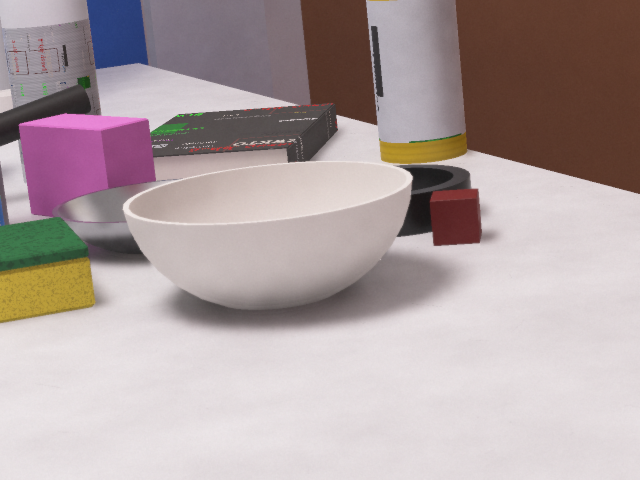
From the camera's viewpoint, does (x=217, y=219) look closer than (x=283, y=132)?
Yes

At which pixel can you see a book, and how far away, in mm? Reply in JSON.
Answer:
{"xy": [240, 139], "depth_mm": 1204}

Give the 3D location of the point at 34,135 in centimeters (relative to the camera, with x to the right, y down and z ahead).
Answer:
(-19.1, -7.0, 109.9)

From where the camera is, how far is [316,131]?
49.30 inches

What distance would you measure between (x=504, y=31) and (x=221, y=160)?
508 mm

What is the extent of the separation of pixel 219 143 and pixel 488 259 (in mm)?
367

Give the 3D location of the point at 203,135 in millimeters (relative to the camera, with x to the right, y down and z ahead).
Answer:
(-88, -79, 1239)

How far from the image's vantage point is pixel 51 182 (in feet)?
3.601

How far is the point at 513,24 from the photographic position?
61.62 inches

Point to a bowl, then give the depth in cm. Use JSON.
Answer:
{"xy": [272, 247], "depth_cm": 77.5}

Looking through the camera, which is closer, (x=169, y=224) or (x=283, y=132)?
(x=169, y=224)

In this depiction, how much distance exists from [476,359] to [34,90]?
1.958ft

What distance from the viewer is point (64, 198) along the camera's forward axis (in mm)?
1091

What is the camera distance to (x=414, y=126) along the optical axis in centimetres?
115.9

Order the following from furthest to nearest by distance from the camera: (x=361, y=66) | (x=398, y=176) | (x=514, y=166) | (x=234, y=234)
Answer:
(x=361, y=66)
(x=514, y=166)
(x=398, y=176)
(x=234, y=234)

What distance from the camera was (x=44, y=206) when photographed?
1.110 meters

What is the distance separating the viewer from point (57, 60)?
1.207m

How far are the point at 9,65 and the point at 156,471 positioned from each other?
2.189 feet

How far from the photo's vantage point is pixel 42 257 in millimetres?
847
